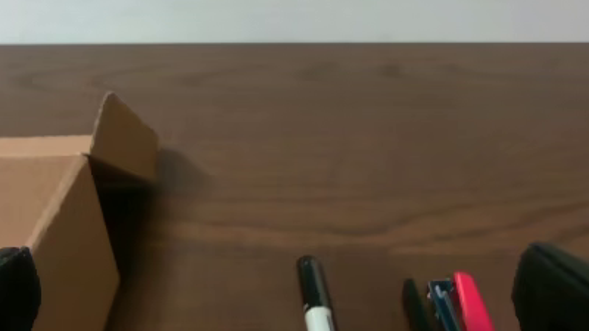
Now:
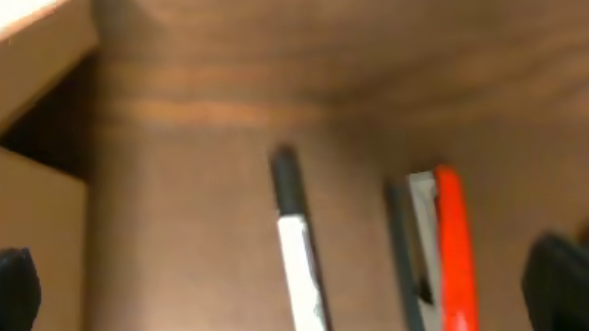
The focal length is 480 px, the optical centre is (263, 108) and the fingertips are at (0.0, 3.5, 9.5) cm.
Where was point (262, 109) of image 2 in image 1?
[290, 236]
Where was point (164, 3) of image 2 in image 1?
[213, 163]
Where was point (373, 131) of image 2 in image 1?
[388, 255]
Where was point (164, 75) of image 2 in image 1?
[206, 207]
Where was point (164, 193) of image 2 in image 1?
[191, 293]
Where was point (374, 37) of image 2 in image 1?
[384, 194]
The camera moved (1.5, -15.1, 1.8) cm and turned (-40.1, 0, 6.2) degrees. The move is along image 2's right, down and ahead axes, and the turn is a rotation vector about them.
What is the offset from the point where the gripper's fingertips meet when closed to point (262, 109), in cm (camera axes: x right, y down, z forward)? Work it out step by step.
Match in image 1: (290, 236)
Lens distortion: small
Without the rotation = (290, 236) rotated by (40.1, 0, -6.2) degrees = (287, -121)
Parallax in y = -121 - 109 = -230 px
Pixels from centre = -121 - 108 = -229 px
Depth = (focal length × move down - pixels from centre × move ahead) / parallax = (480 × (-15.1) - (-229) × 1.8) / (-230) = (-7248 - (-412.2)) / (-230) = -6835.8 / (-230) = 29.7 cm
Right of the camera = (x - centre x) × depth / focal length = (262 - 263) × 29.7 / 480 = -0.1 cm
Down from the camera = (y - centre y) × depth / focal length = (109 - 108) × 29.7 / 480 = 0.1 cm
From the fingertips = (right, down, depth) - fingertips = (-0.1, 0.1, 29.7) - (0.0, 3.5, 9.5) = (-0.1, -3.4, 20.2) cm
Between the fingers? no
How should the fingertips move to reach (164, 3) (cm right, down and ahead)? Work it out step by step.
Match in image 1: (213, 163)
Lens distortion: small
Without the rotation = (213, 163) rotated by (40.1, 0, -6.2) degrees = (190, -203)
Parallax in y = -203 - 3 = -206 px
Pixels from centre = -203 - 108 = -311 px
Depth = (focal length × move down - pixels from centre × move ahead) / parallax = (480 × (-15.1) - (-311) × 1.8) / (-206) = (-7248 - (-559.8)) / (-206) = -6688.2 / (-206) = 32.5 cm
Right of the camera = (x - centre x) × depth / focal length = (164 - 263) × 32.5 / 480 = -6.7 cm
Down from the camera = (y - centre y) × depth / focal length = (3 - 108) × 32.5 / 480 = -7.1 cm
From the fingertips = (right, down, depth) - fingertips = (-6.7, -7.1, 32.5) - (0.0, 3.5, 9.5) = (-6.7, -10.6, 23.0) cm
Between the fingers? no
